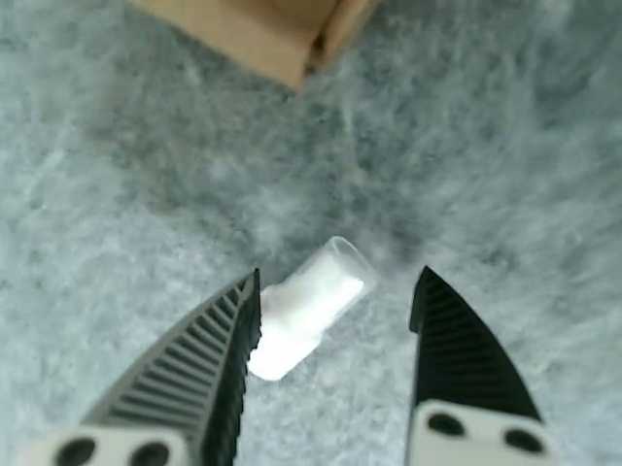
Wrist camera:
- i need the depth for the surface at (x=142, y=375)
A) 0.048 m
B) 0.168 m
C) 0.025 m
D) 0.089 m
- D)
- Compute the depth of the surface at (x=441, y=151) in camera coordinates.
A) 0.234 m
B) 0.476 m
C) 0.115 m
- C)
- I'm trying to tell which is farther from the camera, the surface at (x=351, y=353) or the surface at (x=259, y=181).
A) the surface at (x=351, y=353)
B) the surface at (x=259, y=181)
- A)
- depth of the surface at (x=259, y=250)
A) 0.128 m
B) 0.209 m
- A)
- Which has more distance from the camera: the surface at (x=10, y=192) or the surface at (x=616, y=428)?
A) the surface at (x=616, y=428)
B) the surface at (x=10, y=192)
- A)
- How much is the distance from the surface at (x=259, y=181) to the surface at (x=142, y=375)?
A) 0.032 m
B) 0.056 m
C) 0.098 m
- B)
